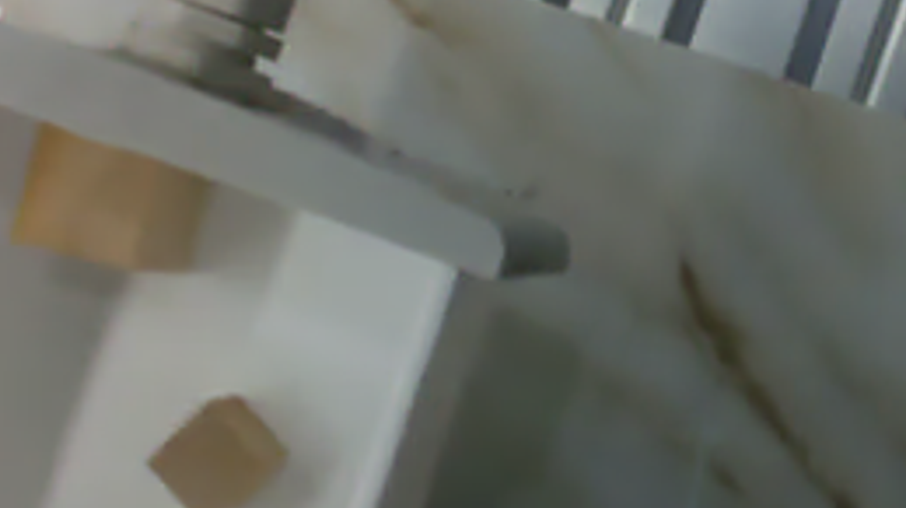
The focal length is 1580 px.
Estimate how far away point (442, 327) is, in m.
0.30
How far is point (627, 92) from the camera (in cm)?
48.6
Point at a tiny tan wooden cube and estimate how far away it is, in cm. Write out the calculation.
Location: (222, 457)
Edges: (184, 424), (253, 494)
Size in the image = sqrt((253 - 184)^2 + (494 - 424)^2) = 98 px
True size: about 2.3 cm
Depth = focal length * true size / size in the image = 1580 * 2.3 / 98 = 37.1 cm
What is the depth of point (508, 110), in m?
0.49
